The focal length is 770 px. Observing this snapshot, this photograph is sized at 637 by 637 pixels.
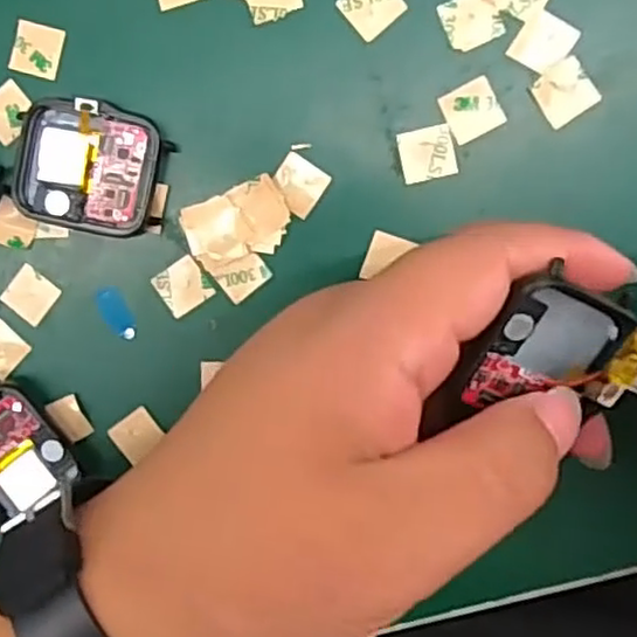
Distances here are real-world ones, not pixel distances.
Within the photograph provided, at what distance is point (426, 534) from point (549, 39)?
150 mm

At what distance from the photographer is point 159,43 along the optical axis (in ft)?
0.749

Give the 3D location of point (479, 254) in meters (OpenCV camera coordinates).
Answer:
(0.036, -0.015, 0.187)

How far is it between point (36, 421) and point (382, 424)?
12.1 centimetres

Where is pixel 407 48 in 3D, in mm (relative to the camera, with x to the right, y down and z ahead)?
(25, -80, 234)

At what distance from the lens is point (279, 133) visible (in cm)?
23.4

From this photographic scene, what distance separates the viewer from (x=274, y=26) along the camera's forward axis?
230 mm

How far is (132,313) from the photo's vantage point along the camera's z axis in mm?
240

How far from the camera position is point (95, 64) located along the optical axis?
228mm

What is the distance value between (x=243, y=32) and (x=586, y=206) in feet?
0.374

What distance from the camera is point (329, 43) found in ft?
0.760

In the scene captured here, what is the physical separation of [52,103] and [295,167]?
7.7cm

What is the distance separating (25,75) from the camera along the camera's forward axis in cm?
22.5

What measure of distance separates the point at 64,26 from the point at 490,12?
0.127m

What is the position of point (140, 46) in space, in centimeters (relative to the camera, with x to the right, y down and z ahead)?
(-5.5, -8.4, 22.8)

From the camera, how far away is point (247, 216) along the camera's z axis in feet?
0.767

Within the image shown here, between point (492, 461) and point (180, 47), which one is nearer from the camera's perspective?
point (492, 461)

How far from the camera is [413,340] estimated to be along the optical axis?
17.5cm

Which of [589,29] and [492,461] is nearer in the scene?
[492,461]

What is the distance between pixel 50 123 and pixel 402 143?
10.7 centimetres
